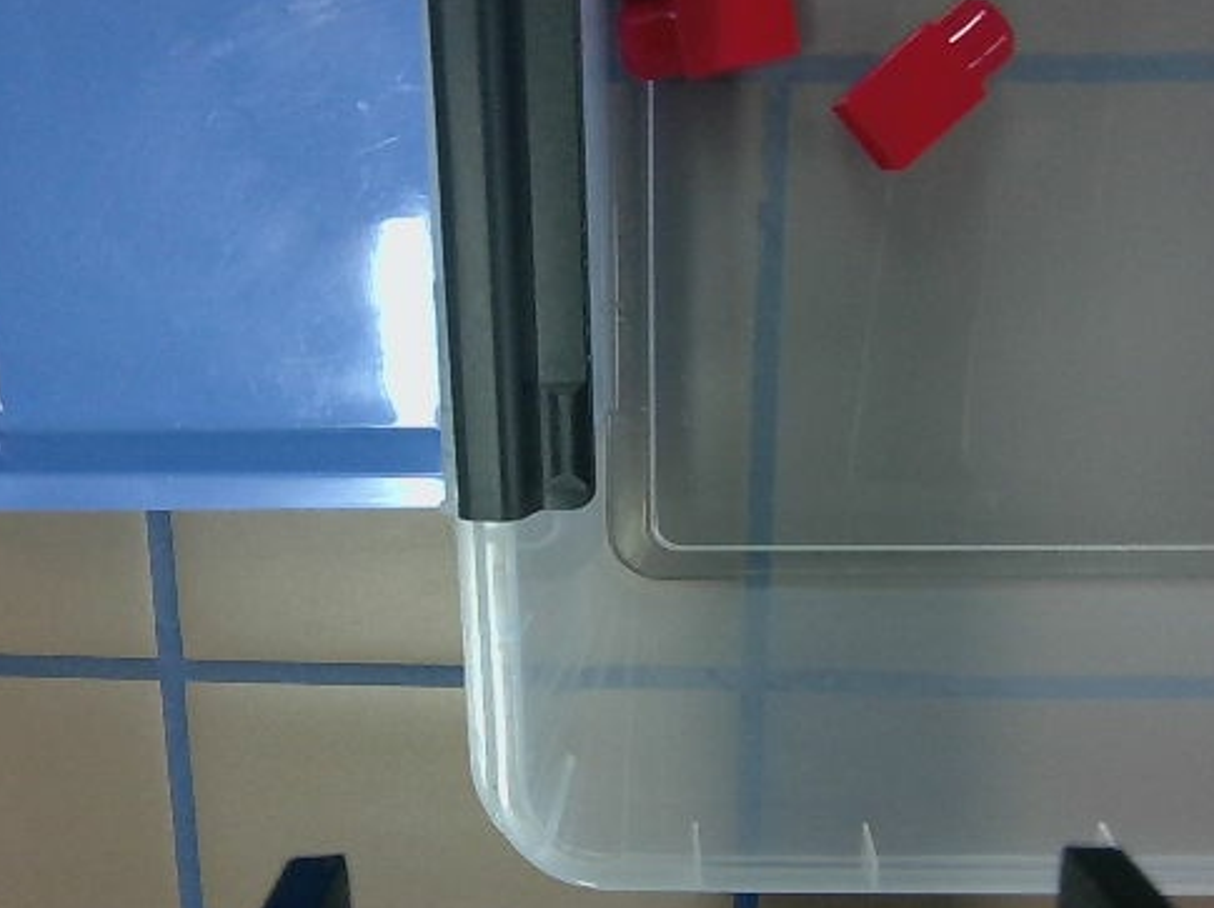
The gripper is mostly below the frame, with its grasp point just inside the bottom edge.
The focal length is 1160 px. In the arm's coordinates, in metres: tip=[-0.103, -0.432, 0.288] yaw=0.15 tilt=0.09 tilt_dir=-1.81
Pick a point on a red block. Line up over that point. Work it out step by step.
Red block: pixel (927, 86)
Spot straight below the gripper: (671, 458)
Error right in the picture: about 0.084 m
Error up in the picture: about 0.131 m
Picture right, in the arm's axes = (cos(yaw), sin(yaw)) = (cos(0.15), sin(0.15)) = (0.989, 0.149)
Picture up, in the arm's axes = (-sin(yaw), cos(yaw)) = (-0.149, 0.989)
Move = error right * picture right + error up * picture up = 0.084 * (0.989, 0.149) + 0.131 * (-0.149, 0.989) = (0.064, 0.142) m
Goal = tip + move = (-0.103, -0.432) + (0.064, 0.142) = (-0.039, -0.290) m
Distance to move = sqrt(0.064^2 + 0.142^2) = 0.156 m
Lined up before moving (within 0.02 m)? 0.156 >= 0.02, so no
